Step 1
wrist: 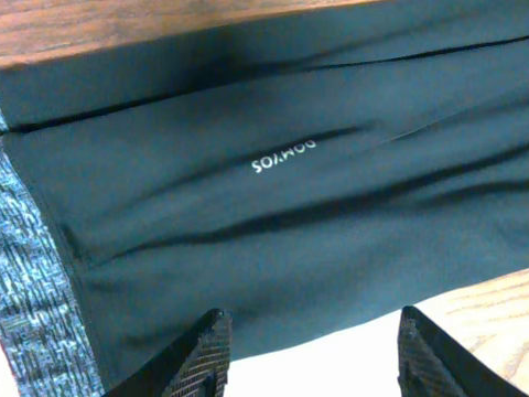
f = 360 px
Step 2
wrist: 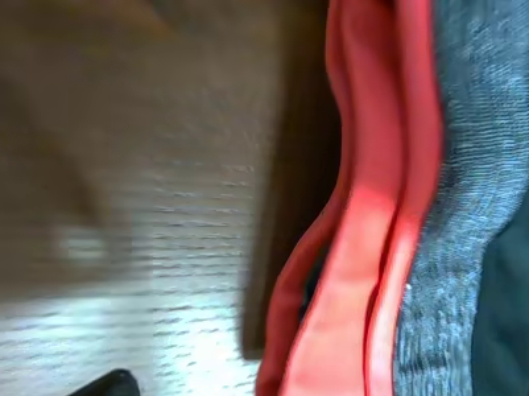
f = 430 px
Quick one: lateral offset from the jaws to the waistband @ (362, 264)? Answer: 11 millimeters right
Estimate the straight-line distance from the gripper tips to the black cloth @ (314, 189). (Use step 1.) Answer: 133 millimeters
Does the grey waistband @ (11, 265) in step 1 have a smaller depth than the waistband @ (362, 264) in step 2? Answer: No
